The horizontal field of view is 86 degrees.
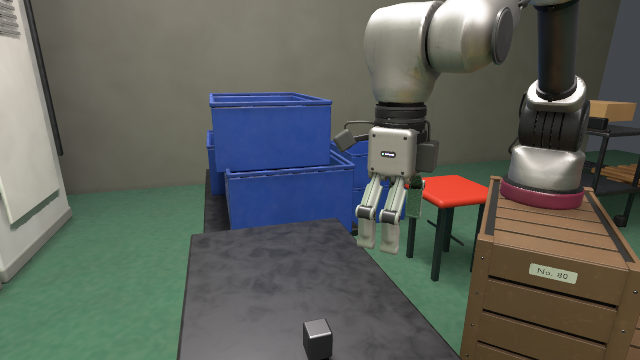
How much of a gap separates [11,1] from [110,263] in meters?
1.797

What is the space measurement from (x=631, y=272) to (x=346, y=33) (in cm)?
369.8

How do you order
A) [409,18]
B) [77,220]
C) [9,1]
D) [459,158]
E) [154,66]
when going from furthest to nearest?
[459,158] > [154,66] > [77,220] > [9,1] > [409,18]

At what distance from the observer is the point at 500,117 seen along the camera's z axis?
473.5 cm

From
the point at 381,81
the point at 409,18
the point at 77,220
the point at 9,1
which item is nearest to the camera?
the point at 409,18

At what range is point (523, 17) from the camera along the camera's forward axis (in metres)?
4.402

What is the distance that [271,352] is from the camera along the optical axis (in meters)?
0.701

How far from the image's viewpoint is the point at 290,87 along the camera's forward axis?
379.3 cm

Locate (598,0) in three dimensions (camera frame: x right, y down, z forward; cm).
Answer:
(376.0, -242.4, 466.7)

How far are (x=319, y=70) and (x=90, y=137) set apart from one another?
7.923 feet

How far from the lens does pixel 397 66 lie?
0.385 meters

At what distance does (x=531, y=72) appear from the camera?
4676 millimetres

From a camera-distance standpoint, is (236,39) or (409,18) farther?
(236,39)

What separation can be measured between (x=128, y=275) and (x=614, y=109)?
349.6cm

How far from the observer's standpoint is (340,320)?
794mm

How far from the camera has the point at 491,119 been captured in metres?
4.700

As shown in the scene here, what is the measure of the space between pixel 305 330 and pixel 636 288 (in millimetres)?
572

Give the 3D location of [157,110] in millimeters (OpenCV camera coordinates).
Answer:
(-1633, -698, 3472)

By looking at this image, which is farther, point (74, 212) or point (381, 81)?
point (74, 212)

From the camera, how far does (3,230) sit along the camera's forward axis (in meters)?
1.995

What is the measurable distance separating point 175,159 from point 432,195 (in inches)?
109.76

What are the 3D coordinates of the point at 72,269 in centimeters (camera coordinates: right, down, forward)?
(-153.1, 55.4, 213.8)
